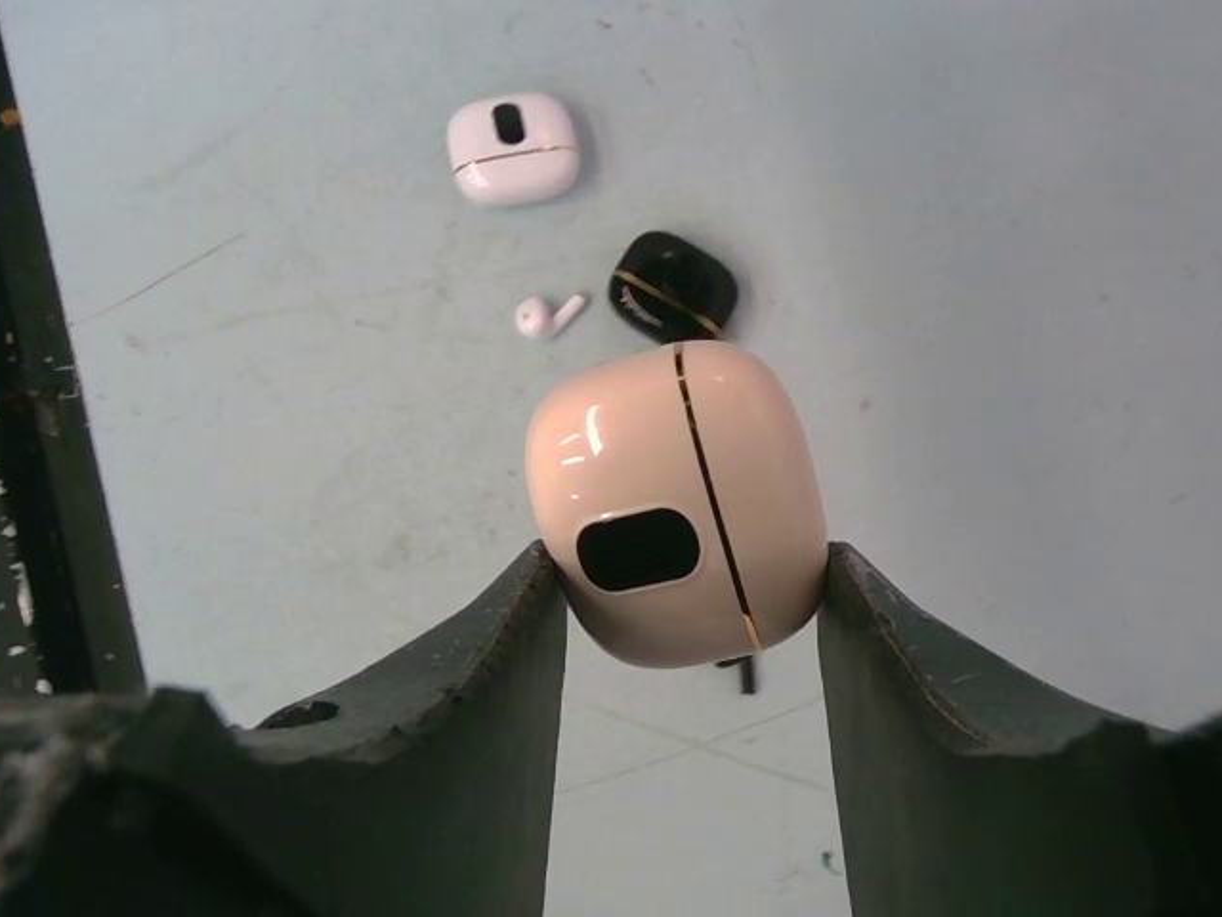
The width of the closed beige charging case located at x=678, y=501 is 42 mm.
